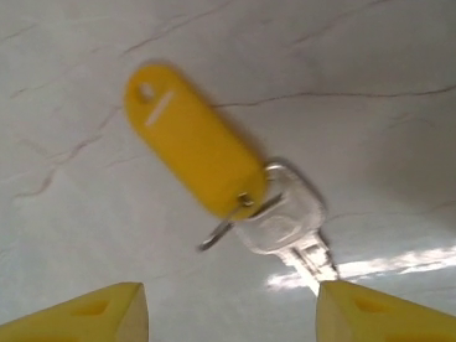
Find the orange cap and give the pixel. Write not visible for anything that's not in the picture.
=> not visible
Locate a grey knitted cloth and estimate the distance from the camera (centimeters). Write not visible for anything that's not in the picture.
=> not visible
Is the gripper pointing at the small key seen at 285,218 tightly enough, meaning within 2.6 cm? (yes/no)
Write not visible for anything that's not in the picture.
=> Yes.
